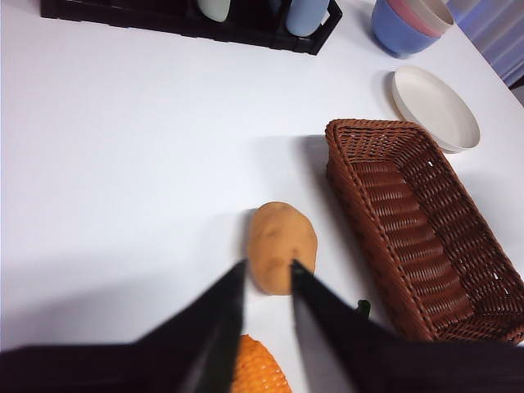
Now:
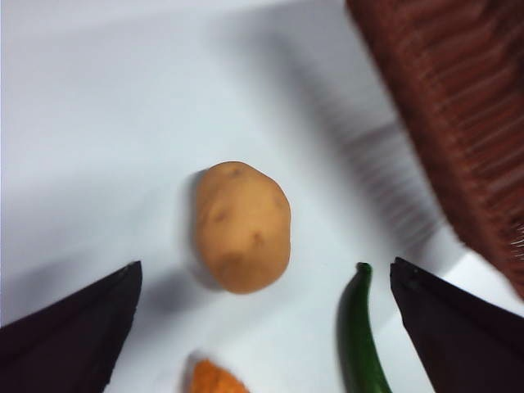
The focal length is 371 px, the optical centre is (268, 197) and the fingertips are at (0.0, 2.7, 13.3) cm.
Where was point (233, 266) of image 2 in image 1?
[277, 269]
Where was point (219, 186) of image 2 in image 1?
[272, 213]
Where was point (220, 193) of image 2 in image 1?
[273, 218]
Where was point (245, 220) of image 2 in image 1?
[289, 239]
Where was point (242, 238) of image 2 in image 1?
[286, 250]
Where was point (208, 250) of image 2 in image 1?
[260, 255]
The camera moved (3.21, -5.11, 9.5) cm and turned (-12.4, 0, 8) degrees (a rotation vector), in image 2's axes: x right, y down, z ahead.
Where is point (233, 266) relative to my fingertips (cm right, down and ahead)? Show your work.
In image 1: (277, 269)
Lens distortion: small
Without the rotation = (277, 269) rotated by (12.4, 0, -8) degrees = (281, 186)
Disparity in y = 186 - 266 = -80 px
Pixels from centre = 186 - 197 = -11 px
Depth = (focal length * move down - pixels from centre * move ahead) / disparity = (371 * (-5.11) - (-11) * 9.5) / (-80) = (-1895.81 - (-104.5)) / (-80) = -1791.31 / (-80) = 22.4 cm
Right of the camera = (x - centre x) * depth / focal length = (233 - 268) * 22.4 / 371 = -2.1 cm
Down from the camera = (y - centre y) * depth / focal length = (266 - 197) * 22.4 / 371 = 4.2 cm
Offset = (right, down, depth) - fingertips = (-2.1, 4.2, 22.4) - (0.0, 2.7, 13.3) = (-2.1, 1.5, 9.1) cm
Is that point where the fingertips would close? no
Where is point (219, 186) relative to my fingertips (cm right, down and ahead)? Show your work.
In image 1: (272, 213)
Lens distortion: small
Without the rotation = (272, 213) rotated by (12.4, 0, -8) degrees = (269, 132)
Disparity in y = 132 - 186 = -54 px
Pixels from centre = 132 - 197 = -65 px
Depth = (focal length * move down - pixels from centre * move ahead) / disparity = (371 * (-5.11) - (-65) * 9.5) / (-54) = (-1895.81 - (-617.5)) / (-54) = -1278.31 / (-54) = 23.7 cm
Right of the camera = (x - centre x) * depth / focal length = (219 - 268) * 23.7 / 371 = -3.1 cm
Down from the camera = (y - centre y) * depth / focal length = (186 - 197) * 23.7 / 371 = -0.7 cm
Offset = (right, down, depth) - fingertips = (-3.1, -0.7, 23.7) - (0.0, 2.7, 13.3) = (-3.1, -3.4, 10.4) cm
Is that point where the fingertips would close? no
